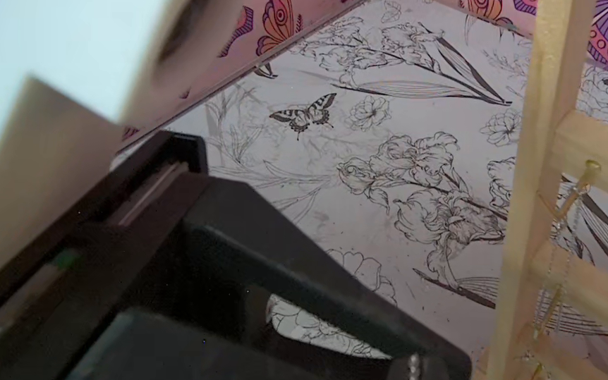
Which has the lower depth value, the spot at pixel (408,367) or the spot at pixel (544,347)?
spot at pixel (408,367)
Is it the spot at pixel (202,223) or the spot at pixel (523,221) that's closer to the camera?
spot at pixel (202,223)
How far are the spot at pixel (391,168) and the spot at pixel (544,347) from each other in mm?
282
Depth reading at the spot at pixel (214,225) in mm?
125
